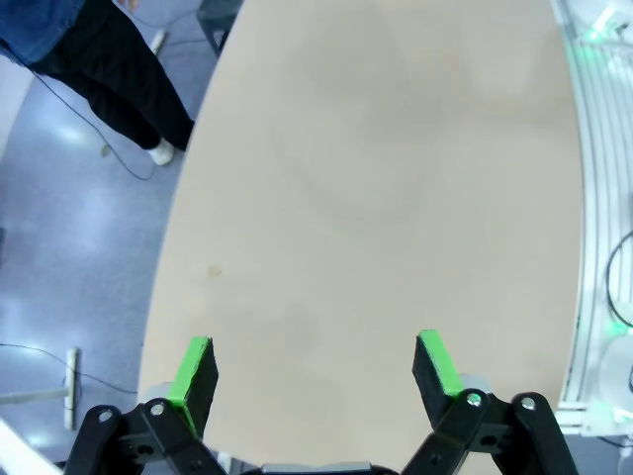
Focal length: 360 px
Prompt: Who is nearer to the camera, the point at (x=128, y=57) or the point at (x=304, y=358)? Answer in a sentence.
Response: In this photo, of the point at (x=128, y=57) and the point at (x=304, y=358), the one closer to the camera is the point at (x=304, y=358).

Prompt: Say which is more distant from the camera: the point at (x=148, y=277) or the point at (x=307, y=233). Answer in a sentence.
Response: Of the point at (x=148, y=277) and the point at (x=307, y=233), the one sitting further away is the point at (x=148, y=277).

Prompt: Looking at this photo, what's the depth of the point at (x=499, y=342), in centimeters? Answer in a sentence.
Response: In this image, the depth of the point at (x=499, y=342) is roughly 39 centimetres.

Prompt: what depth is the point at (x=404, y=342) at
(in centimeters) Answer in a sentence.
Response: The camera sees the point at (x=404, y=342) at a depth of 42 centimetres.

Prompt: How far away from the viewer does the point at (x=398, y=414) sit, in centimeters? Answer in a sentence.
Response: The distance from the camera to the point at (x=398, y=414) comes out to 41 centimetres.

